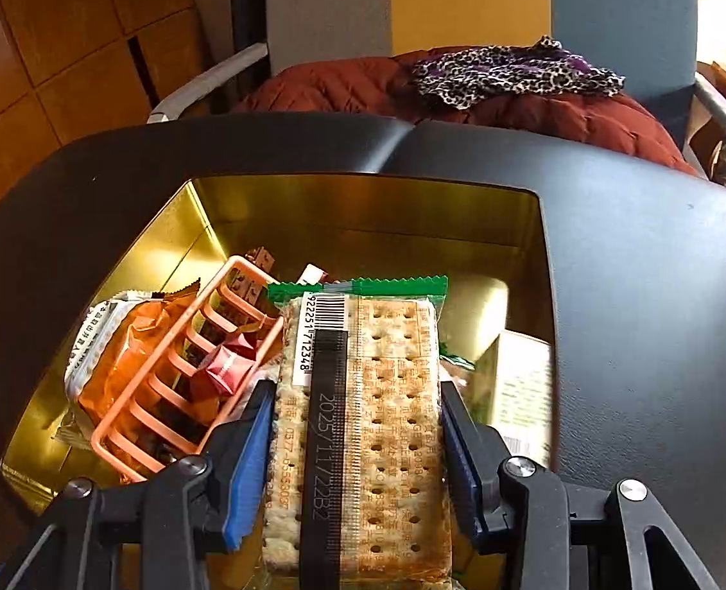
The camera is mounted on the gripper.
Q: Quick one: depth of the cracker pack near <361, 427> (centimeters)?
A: 10.1 centimeters
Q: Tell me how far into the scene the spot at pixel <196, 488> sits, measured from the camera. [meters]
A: 0.071 meters
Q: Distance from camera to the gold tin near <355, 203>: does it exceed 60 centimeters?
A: Nope
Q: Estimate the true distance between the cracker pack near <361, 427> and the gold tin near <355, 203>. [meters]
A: 0.211 meters
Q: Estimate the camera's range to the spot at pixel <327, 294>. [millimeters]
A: 128 millimeters
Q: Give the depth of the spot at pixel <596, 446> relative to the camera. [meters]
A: 0.180 meters
